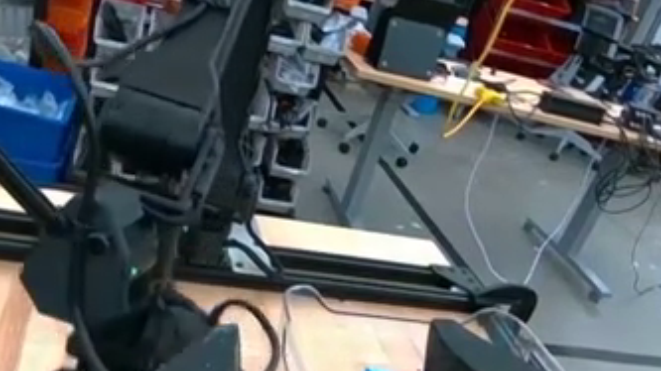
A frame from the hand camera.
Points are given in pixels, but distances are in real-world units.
Pixel x=401, y=60 and pixel x=0, y=80 are 1.4 metres apart.
Relative to the camera, pixel x=0, y=80 sits at a depth of 2.2 metres.
In this image, the depth of pixel x=276, y=290 is roughly 0.7 metres.
In camera coordinates, pixel x=401, y=60 has a depth of 2.4 metres.
From the camera's viewpoint, the farther of pixel x=272, y=175 and pixel x=419, y=191 is pixel x=419, y=191.
Out of pixel x=612, y=24 and pixel x=660, y=272, the one further from the camera is pixel x=612, y=24.
Measured in 3D, the distance from pixel x=612, y=24 to pixel x=272, y=175 is 3.3 metres.
The straight-line distance between pixel x=419, y=191 and pixel x=276, y=290 is 2.9 metres.
